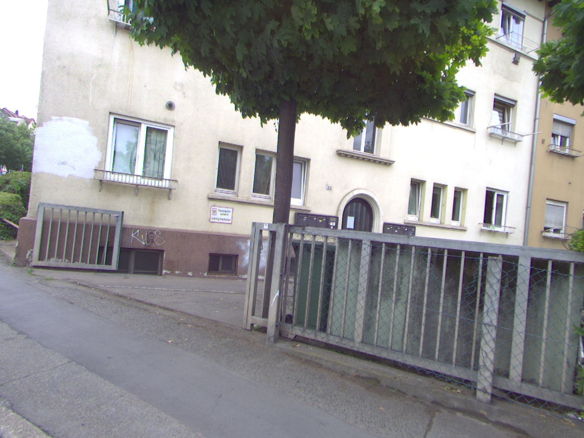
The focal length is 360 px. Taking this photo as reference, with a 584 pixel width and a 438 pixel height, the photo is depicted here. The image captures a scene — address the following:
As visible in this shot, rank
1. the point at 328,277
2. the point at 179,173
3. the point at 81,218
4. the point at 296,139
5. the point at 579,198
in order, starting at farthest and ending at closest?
the point at 579,198 > the point at 179,173 > the point at 81,218 > the point at 296,139 > the point at 328,277

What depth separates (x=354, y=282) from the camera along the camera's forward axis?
3.59 metres

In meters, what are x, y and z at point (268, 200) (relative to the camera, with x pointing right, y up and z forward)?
(-0.56, 0.43, 8.67)

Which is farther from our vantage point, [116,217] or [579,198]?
[579,198]

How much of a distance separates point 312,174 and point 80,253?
5.22m

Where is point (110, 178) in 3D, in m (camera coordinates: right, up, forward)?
(-3.50, 0.75, 7.09)

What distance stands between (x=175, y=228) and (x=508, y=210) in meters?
10.6

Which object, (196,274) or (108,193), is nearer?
(108,193)

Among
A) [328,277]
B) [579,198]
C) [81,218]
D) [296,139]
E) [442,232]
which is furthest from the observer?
[579,198]

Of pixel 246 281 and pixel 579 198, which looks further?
pixel 579 198

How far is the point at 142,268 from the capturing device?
7.51 metres

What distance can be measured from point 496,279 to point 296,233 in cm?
190

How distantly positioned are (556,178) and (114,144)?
14.1 meters

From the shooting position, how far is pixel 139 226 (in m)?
7.43

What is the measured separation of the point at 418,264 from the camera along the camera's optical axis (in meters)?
3.27

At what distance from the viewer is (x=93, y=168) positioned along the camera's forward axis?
710cm

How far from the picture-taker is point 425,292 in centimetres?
325

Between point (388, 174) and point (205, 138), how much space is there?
4.95m

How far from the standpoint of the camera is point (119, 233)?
711 cm

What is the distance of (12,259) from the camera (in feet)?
21.3

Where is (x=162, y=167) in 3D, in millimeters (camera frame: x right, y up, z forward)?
(-2701, 1031, 7688)

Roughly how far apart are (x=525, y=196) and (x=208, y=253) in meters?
10.8

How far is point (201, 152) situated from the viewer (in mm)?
7900
